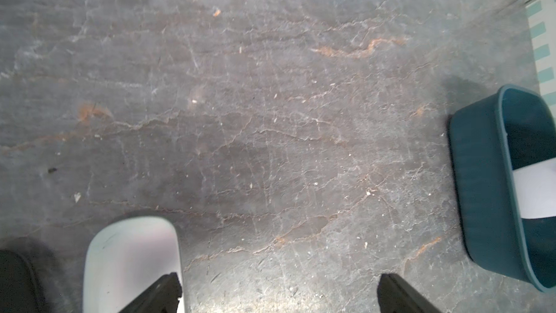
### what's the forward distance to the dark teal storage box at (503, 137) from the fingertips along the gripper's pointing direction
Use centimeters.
Something like 17.6cm.

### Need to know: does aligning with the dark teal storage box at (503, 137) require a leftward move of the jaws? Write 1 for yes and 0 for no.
0

